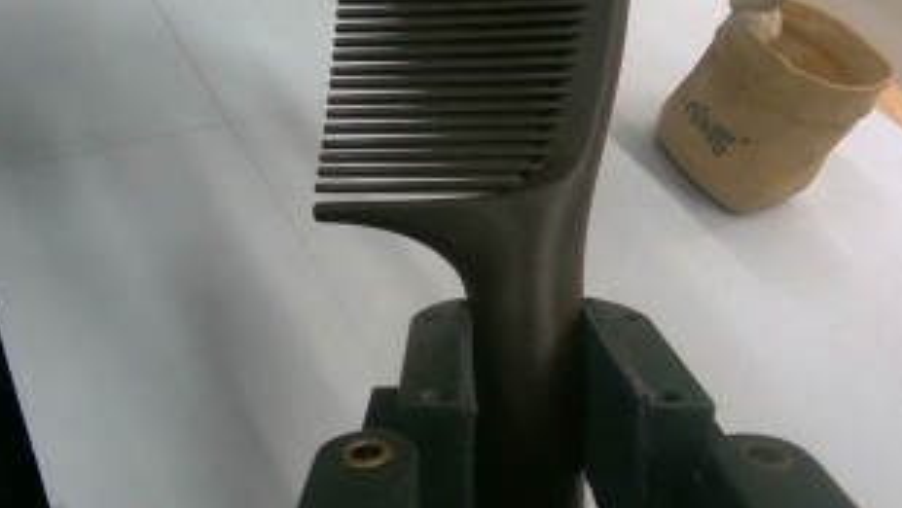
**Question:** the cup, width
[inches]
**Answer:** ~4.0 inches.

